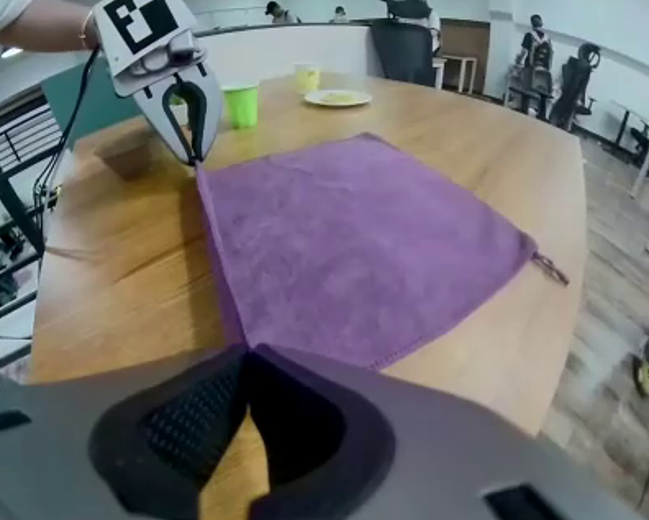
Measured from the camera, the farther of the surface at 108,225 and the surface at 76,422 is the surface at 108,225.
The range from the camera to the surface at 245,264 is 0.181 m.
Relative to the camera, the surface at 184,158 is deeper than the surface at 102,294 by 0.074 m.
